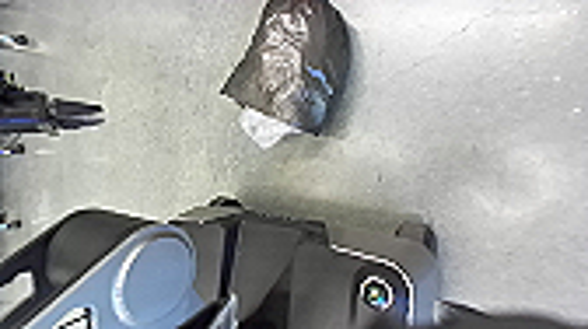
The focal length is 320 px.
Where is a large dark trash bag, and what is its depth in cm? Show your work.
Location: (285, 82)
Edge pixels: (254, 38), (341, 83)
Size in the image = √((341 − 254)² + (83 − 38)²) = 98 px
Real size ≈ 23.6 cm
Distance = focal length × real size ÷ size in the image = 320 × 23.6 ÷ 98 = 77.1 cm
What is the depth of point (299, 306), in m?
0.605
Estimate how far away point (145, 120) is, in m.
1.323
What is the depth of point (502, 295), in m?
0.672
